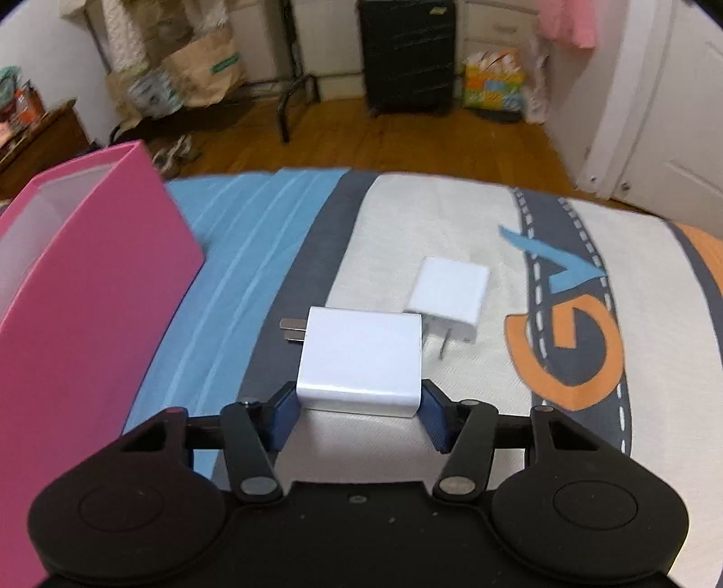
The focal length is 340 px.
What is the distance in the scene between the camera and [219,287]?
22.0 cm

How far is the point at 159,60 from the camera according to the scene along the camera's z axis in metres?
0.934

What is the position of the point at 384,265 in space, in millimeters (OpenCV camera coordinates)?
(16, -30, 213)

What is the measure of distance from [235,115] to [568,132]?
57.68 inches

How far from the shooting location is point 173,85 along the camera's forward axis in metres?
1.008

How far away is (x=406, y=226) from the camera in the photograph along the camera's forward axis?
23.4 centimetres

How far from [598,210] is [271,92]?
160.1 cm

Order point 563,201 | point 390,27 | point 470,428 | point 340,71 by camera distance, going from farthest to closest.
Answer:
point 340,71, point 390,27, point 563,201, point 470,428

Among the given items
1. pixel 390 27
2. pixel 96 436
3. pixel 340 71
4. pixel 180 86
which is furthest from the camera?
pixel 340 71

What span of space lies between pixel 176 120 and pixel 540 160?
1.782 m

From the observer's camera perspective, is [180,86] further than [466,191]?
Yes

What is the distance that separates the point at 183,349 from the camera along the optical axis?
0.193 m

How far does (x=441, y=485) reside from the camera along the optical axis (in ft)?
0.186

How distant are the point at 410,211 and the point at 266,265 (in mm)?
114

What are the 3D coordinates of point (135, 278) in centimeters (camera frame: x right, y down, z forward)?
(-13.6, -2.1, 17.2)

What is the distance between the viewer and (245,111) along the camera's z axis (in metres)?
1.368

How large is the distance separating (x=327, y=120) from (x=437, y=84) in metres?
0.470

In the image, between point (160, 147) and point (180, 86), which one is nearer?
point (180, 86)

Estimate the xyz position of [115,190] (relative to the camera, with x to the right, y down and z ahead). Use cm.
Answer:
(-13.5, -6.7, 14.2)

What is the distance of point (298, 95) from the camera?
1.344 meters

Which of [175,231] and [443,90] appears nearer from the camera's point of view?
[175,231]

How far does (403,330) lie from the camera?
0.134 meters

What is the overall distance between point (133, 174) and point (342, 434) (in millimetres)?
185
